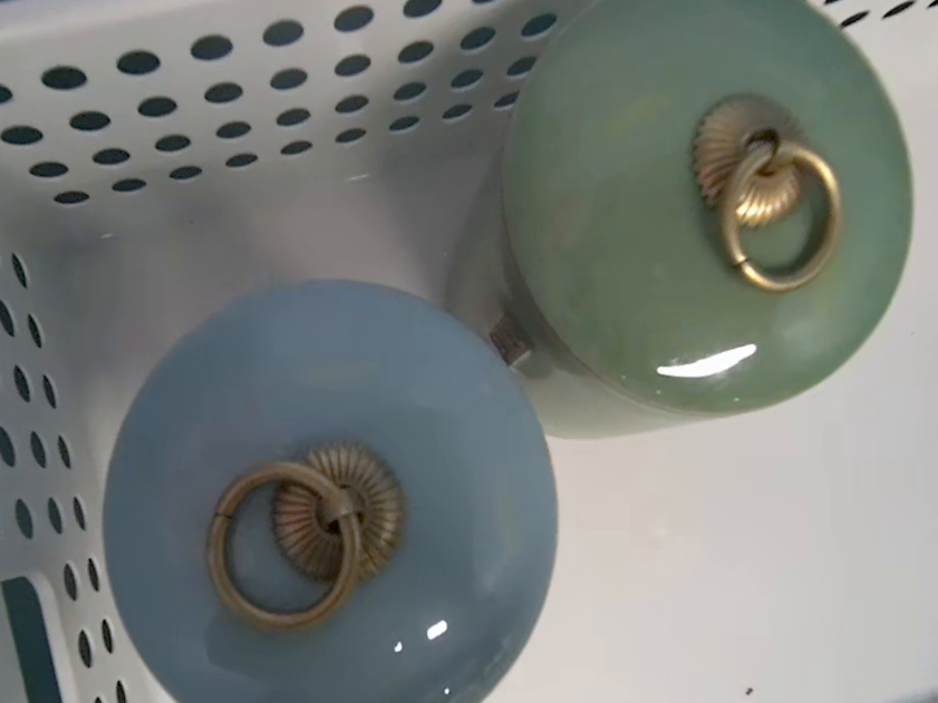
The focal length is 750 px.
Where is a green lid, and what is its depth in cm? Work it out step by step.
Pixel: (642, 296)
Opposite edges: (504, 193), (910, 193)
Size in the image = 910 - 504 = 406 px
Actual size ≈ 7.5 cm
Distance = focal length × actual size / size in the image = 750 × 7.5 / 406 = 13.9 cm
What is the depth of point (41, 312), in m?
0.193
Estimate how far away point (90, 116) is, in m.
0.165
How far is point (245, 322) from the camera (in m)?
0.129
